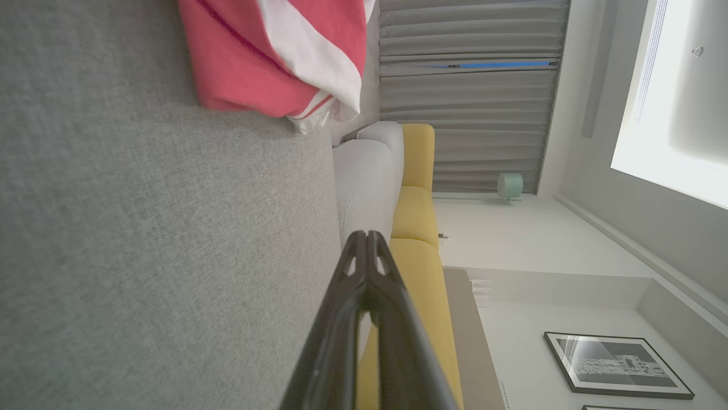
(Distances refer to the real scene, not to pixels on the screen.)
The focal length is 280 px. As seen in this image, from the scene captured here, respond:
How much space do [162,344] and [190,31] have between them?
13.2 cm

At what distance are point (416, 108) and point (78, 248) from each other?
3693 mm

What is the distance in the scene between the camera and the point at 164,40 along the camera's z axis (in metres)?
0.115

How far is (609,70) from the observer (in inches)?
103.30

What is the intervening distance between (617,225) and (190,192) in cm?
332.6

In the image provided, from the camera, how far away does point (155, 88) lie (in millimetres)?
113

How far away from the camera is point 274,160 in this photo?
0.206 metres

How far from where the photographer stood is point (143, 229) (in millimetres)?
111

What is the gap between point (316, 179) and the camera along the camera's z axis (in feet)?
0.964

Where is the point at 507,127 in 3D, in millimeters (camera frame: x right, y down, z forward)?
(1743, -1099, 3356)

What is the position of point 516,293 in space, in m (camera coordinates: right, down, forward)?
(1.104, 0.553, 1.997)

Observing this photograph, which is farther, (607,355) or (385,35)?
(385,35)

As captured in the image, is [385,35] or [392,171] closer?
[392,171]

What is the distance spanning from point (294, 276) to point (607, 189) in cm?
340.0

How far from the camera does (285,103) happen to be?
15.4 centimetres

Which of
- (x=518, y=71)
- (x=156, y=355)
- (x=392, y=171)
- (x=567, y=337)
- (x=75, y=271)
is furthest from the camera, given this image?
(x=518, y=71)

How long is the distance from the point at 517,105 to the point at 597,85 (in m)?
0.775

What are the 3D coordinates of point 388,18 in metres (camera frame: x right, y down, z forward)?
(0.282, -2.265, 3.114)

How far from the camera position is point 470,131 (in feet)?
11.271

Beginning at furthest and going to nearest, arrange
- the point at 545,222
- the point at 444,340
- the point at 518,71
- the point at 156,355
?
1. the point at 518,71
2. the point at 545,222
3. the point at 444,340
4. the point at 156,355

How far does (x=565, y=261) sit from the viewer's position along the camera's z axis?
2.029m

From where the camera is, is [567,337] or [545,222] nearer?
[567,337]

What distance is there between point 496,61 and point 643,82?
1.396m
